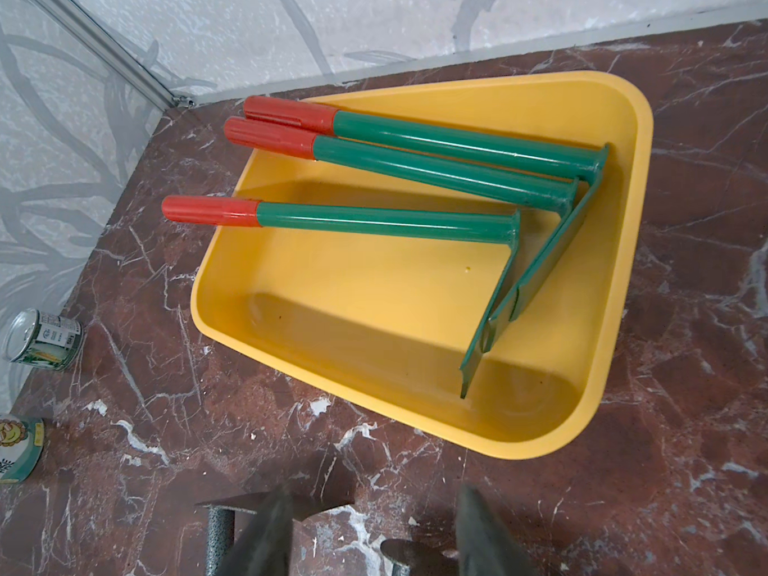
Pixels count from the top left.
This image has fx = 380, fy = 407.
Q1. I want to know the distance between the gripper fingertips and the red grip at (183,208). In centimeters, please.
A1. roughly 35.8 centimeters

